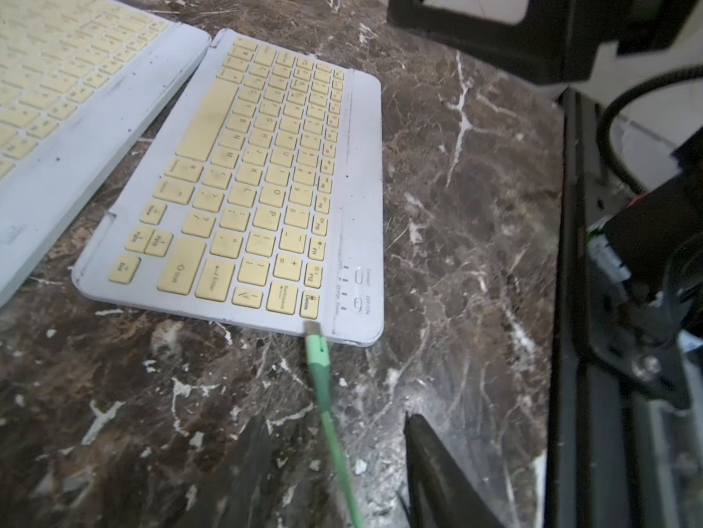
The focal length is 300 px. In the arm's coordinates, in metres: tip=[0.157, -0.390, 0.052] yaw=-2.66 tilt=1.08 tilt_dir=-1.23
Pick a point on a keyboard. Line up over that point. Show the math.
Keyboard: pixel (237, 233)
Where the gripper would land: (311, 442)
Gap right in the image ≈ -0.048 m
Gap up in the image ≈ 0.093 m
Image right, in the arm's axes = (cos(yaw), sin(yaw)) = (cos(-2.66), sin(-2.66)) = (-0.886, -0.463)
Image up, in the arm's axes = (-sin(yaw), cos(yaw)) = (0.463, -0.886)
Move = gap right × image right + gap up × image up = -0.048 × (-0.886, -0.463) + 0.093 × (0.463, -0.886) = (0.086, -0.060) m
Target = tip + move = (0.157, -0.390) + (0.086, -0.060) = (0.243, -0.450) m
Distance to move = √(0.086² + (-0.060)²) = 0.105 m
Lined up before the move (within 0.02 m)? 0.105 ≥ 0.02, so no
